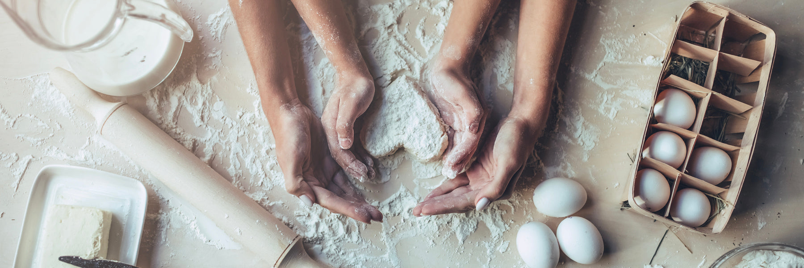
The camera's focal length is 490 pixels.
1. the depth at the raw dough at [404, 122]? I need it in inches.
Measured from the camera, the raw dough at [404, 122] is 20.8 inches away.
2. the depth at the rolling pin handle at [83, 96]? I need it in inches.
Measured from the camera, the rolling pin handle at [83, 96] is 22.0 inches away.
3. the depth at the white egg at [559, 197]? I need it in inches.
Measured from the camera, the white egg at [559, 197] is 20.7 inches away.
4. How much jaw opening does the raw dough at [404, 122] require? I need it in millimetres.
The raw dough at [404, 122] has a width of 90 millimetres.
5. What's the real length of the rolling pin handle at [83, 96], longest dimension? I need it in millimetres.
In real life, the rolling pin handle at [83, 96] is about 83 millimetres long.
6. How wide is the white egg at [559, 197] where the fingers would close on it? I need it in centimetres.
The breadth of the white egg at [559, 197] is about 4.2 centimetres.
